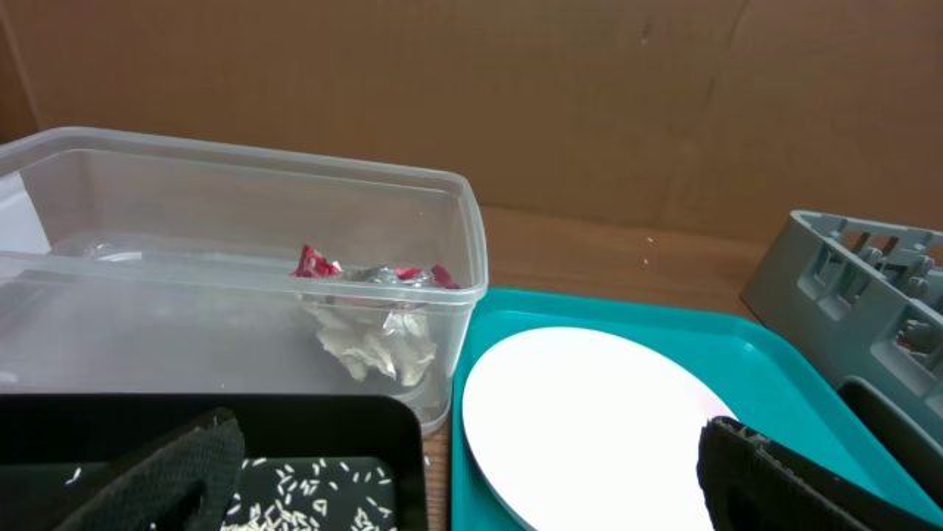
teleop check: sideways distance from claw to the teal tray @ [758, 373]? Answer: right 9.6in
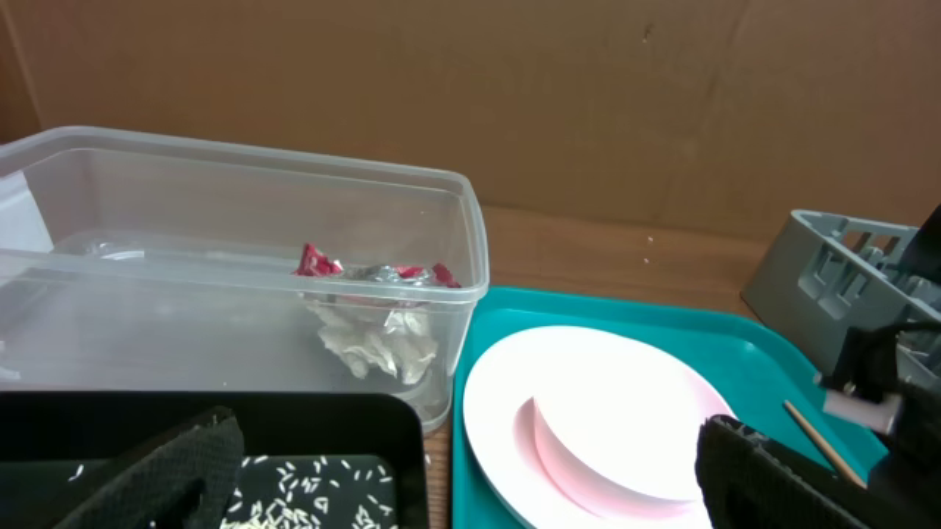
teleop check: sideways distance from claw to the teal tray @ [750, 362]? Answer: right 9.6in
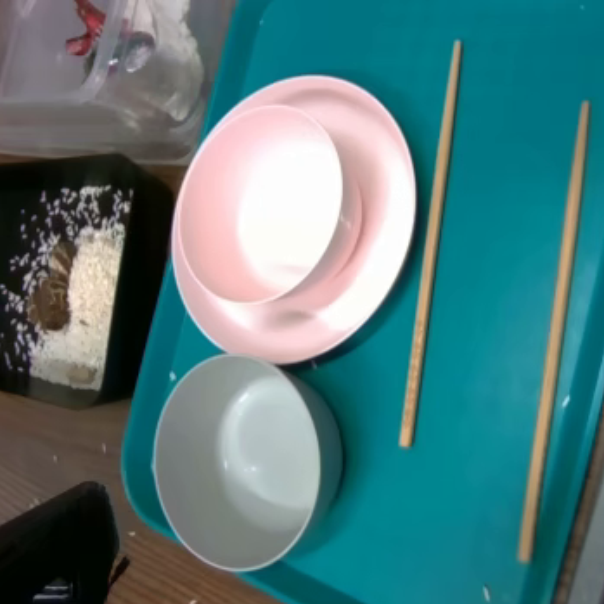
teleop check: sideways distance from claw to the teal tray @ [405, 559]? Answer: right 0.5in
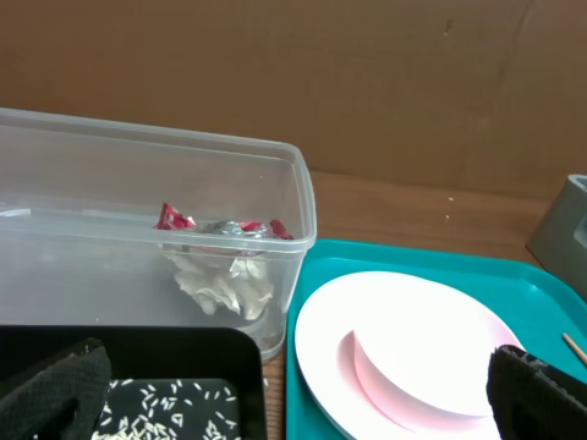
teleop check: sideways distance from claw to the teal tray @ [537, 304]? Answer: right 9.7in
